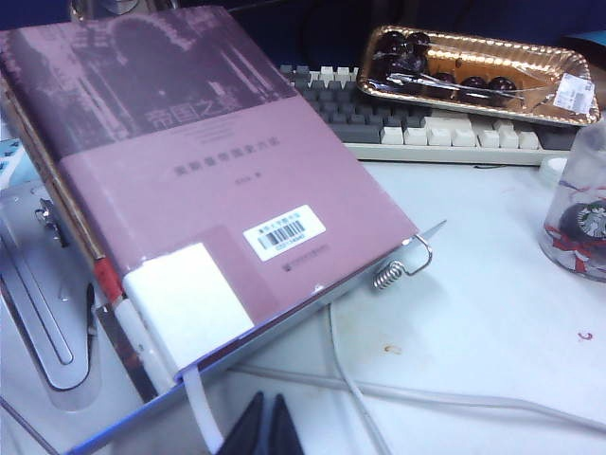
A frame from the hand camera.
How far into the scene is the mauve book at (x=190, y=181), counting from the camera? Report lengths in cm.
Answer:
21.5
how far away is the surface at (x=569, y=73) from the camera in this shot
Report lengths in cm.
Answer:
46.4
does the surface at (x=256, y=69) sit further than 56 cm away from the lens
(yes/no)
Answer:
no
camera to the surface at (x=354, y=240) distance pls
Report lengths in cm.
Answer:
22.3
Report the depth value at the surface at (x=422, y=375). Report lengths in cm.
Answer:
24.5
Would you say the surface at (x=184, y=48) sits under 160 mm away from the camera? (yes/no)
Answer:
no
